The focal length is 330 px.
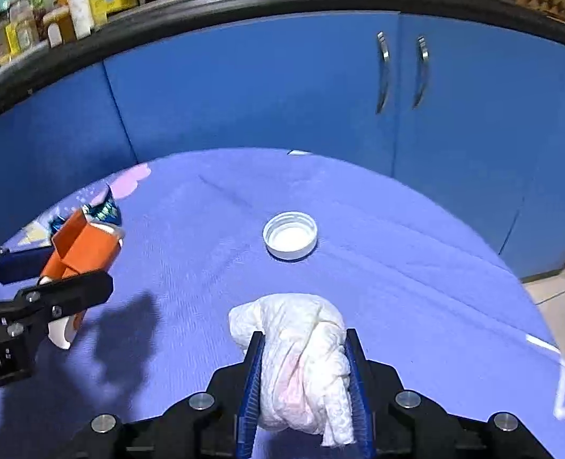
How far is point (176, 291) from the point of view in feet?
0.743

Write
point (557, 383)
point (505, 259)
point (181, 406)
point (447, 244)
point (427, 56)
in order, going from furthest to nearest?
point (505, 259) > point (427, 56) > point (447, 244) > point (557, 383) > point (181, 406)

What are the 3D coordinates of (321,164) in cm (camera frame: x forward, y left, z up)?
(32.6, -3.9, 6.6)

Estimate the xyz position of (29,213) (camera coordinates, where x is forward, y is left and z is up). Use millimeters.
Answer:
(420, 418, 36)

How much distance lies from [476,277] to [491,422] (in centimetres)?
17.3

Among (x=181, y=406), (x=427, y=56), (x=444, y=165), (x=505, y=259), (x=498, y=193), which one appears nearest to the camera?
(x=181, y=406)

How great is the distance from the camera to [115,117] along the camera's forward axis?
370 millimetres

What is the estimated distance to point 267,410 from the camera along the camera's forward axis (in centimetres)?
9.6

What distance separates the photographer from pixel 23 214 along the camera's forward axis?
0.417m

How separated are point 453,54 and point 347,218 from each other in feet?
1.066

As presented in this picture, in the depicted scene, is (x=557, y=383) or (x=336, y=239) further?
(x=336, y=239)

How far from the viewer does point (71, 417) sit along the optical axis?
0.156 metres

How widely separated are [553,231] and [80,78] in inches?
43.21

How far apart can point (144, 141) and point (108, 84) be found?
94mm

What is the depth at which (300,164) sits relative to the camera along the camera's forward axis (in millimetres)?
330

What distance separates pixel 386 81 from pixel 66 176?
46.7cm

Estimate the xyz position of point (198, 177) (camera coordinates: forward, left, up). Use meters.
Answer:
(0.335, 0.088, 0.055)

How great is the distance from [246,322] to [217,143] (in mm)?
344

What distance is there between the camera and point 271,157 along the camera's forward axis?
34.7 centimetres

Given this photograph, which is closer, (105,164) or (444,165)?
(105,164)

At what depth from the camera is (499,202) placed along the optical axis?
590 mm

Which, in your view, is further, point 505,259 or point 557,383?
point 505,259

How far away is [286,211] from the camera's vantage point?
0.911ft
